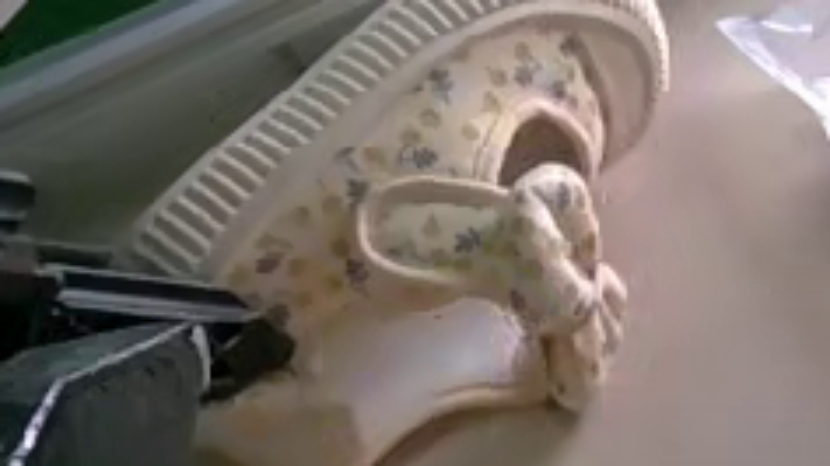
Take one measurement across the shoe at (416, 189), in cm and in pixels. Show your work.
Actual span ≈ 9.5 cm
Edge pixels: (358, 29), (495, 405)
Span in pixels = √((495 − 358)² + (405 − 29)²) = 400 px
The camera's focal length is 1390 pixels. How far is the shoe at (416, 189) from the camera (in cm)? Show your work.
Depth = focal length × actual span / span in pixels = 1390 × 9.5 / 400 = 33.0 cm
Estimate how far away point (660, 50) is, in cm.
36.5
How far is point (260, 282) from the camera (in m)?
0.306
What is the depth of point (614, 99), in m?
0.361
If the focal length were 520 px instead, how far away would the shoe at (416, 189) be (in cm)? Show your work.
Depth = focal length × actual span / span in pixels = 520 × 9.5 / 400 = 12.3 cm
